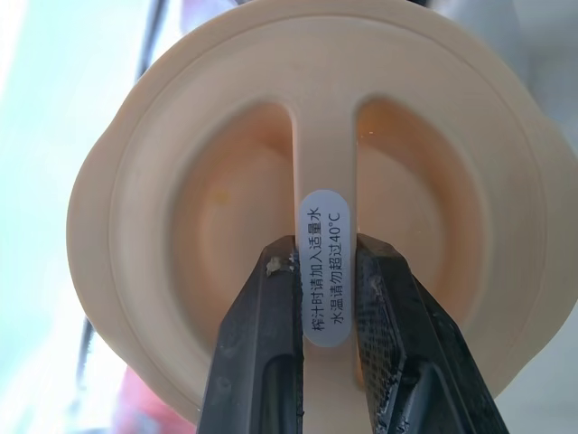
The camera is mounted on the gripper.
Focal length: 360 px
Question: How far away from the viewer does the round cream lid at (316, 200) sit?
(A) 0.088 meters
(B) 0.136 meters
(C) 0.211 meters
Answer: A

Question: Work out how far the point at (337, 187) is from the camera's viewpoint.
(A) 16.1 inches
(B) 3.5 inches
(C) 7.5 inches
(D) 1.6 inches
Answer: B

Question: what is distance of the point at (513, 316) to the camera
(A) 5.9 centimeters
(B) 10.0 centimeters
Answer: B

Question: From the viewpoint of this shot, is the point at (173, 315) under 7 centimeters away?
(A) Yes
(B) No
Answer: B

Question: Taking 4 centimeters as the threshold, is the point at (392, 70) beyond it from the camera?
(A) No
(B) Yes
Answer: B

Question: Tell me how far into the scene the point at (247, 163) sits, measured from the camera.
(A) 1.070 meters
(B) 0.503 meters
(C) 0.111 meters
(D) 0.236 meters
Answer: C

